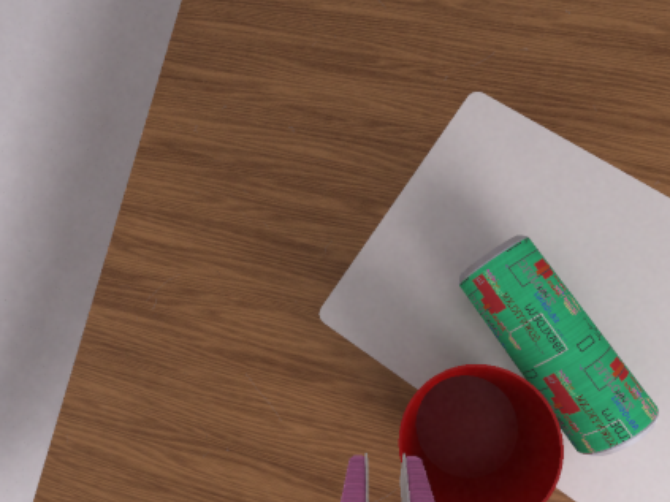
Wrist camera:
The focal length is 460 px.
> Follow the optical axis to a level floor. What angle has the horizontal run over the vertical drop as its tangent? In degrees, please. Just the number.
16
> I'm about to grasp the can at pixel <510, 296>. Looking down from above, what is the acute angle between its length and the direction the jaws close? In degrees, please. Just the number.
56
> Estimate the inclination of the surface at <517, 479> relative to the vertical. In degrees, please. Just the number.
7
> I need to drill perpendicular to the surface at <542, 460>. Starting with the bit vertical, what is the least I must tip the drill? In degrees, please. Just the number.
83
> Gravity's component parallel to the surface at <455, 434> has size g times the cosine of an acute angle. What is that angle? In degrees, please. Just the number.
90
